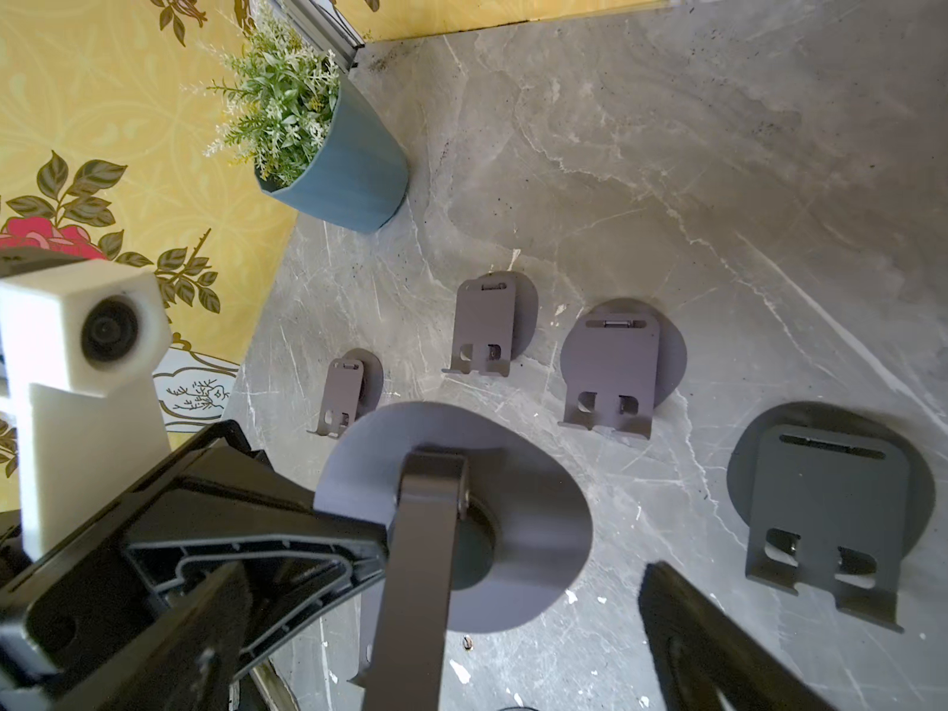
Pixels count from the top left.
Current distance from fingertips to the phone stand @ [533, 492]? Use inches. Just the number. 1.4
